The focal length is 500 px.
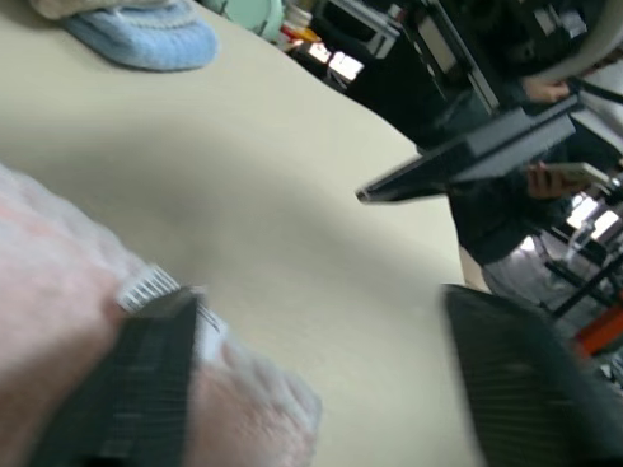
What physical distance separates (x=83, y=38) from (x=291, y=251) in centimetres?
20.6

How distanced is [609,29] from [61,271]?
16.0cm

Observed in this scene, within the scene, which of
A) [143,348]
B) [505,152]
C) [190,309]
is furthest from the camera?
[505,152]

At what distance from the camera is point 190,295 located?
0.103 meters

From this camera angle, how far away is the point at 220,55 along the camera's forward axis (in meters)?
0.464

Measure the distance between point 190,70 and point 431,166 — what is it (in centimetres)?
30.1

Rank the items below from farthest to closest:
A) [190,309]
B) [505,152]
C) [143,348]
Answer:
1. [505,152]
2. [190,309]
3. [143,348]

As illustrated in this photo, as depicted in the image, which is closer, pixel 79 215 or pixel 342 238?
pixel 79 215

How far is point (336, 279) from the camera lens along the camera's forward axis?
256 millimetres

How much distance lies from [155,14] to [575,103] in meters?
0.307

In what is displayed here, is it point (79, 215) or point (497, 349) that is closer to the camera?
point (497, 349)

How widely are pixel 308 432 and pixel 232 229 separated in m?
0.135

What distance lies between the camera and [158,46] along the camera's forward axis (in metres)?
0.341

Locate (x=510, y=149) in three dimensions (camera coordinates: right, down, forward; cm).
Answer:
(5.9, -2.5, 15.4)

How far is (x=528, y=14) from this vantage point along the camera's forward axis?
0.154 metres

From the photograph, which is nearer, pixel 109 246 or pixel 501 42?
pixel 109 246

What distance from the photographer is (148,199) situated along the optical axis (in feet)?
0.709

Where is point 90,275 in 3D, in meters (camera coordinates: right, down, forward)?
(-0.048, 0.009, 0.106)

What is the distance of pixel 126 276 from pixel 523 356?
3.25 inches

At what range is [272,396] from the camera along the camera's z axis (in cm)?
11.3

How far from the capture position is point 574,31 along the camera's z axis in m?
0.152

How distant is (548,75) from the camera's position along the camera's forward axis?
0.539ft

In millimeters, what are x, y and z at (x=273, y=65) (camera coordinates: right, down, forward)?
(-41, -179, 540)
